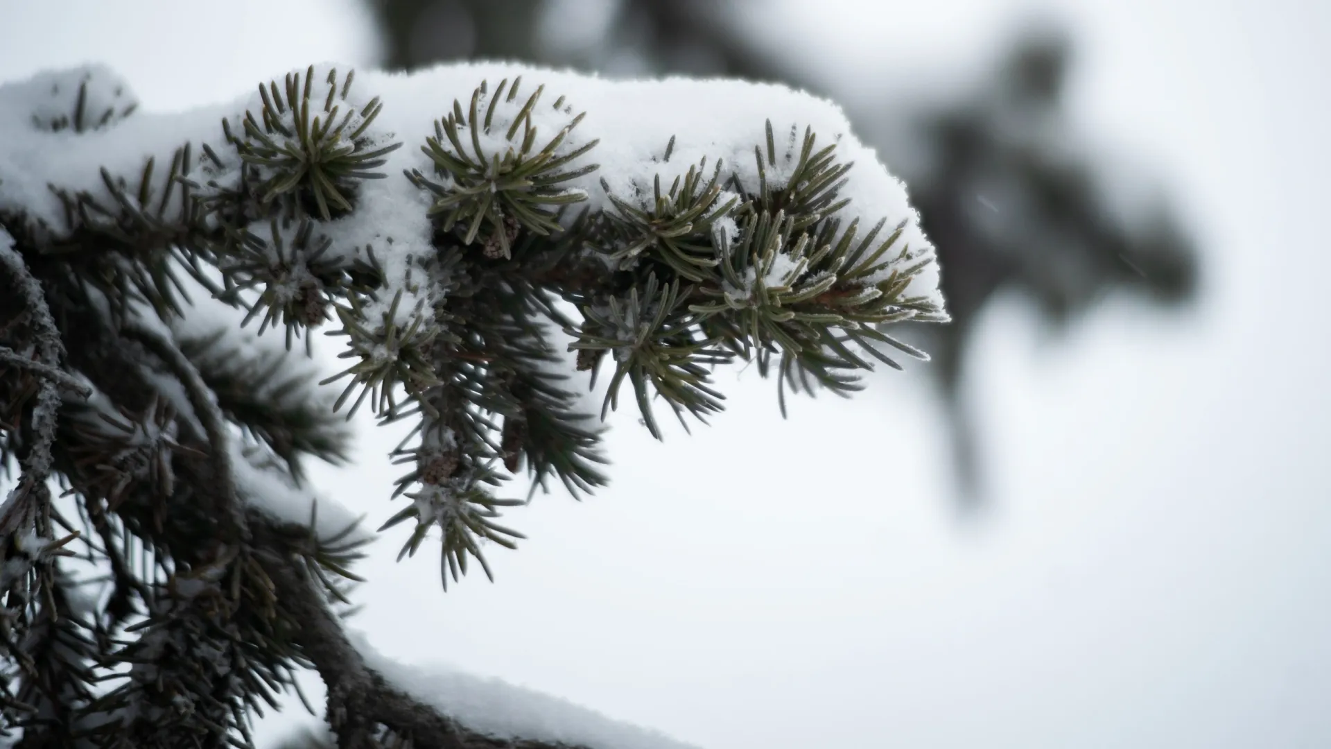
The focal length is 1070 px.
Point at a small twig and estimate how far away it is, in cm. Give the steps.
Position in the image: (204, 416)
Edges: (143, 325), (249, 536)
Size in the image = √((249 - 143)² + (536 - 325)²) = 236 px
True size ≈ 7.5 cm
Distance from the camera = focal length × true size / size in the image = 1070 × 7.5 / 236 = 34.0 cm
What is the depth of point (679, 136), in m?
0.285
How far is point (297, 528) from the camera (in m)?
0.344
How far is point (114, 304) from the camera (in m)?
0.333
